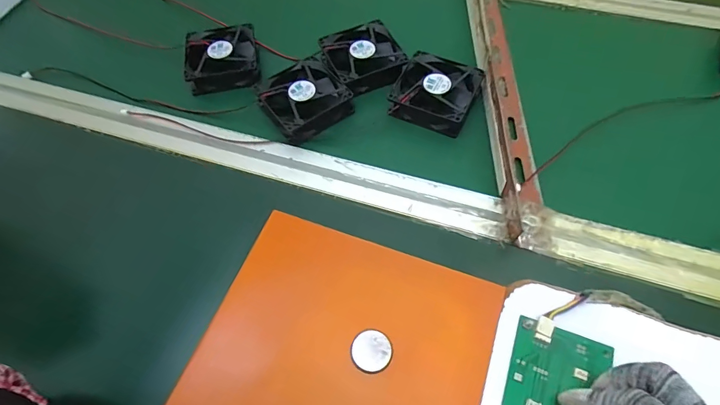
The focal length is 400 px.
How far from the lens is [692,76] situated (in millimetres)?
482

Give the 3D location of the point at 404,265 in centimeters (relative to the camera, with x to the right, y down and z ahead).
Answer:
(3.6, 5.0, 32.4)

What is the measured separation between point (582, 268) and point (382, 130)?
9.41 inches

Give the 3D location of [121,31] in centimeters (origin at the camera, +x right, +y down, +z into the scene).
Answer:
(-39.9, -28.6, 67.2)

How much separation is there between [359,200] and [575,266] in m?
0.193

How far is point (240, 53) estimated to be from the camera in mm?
458

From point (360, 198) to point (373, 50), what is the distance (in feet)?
0.598

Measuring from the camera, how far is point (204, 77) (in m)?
0.446

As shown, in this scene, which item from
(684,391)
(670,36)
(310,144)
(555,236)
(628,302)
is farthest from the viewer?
(670,36)

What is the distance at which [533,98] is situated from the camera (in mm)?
520

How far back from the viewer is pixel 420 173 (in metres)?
0.471

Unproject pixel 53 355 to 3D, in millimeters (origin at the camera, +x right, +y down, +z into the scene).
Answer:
(-377, 189, 495)

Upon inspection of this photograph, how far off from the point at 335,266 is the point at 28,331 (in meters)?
0.392

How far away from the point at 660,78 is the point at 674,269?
11.16 inches

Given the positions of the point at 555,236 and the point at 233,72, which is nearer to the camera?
the point at 555,236

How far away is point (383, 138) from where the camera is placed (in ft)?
1.489

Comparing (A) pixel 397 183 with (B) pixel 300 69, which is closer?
(A) pixel 397 183

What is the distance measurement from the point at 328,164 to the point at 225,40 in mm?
207

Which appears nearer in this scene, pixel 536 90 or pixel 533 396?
pixel 533 396

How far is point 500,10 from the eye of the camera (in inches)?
19.82

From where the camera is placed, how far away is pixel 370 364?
0.929ft

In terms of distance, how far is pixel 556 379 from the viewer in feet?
0.905

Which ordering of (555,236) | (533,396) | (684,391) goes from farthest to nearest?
(555,236) → (533,396) → (684,391)
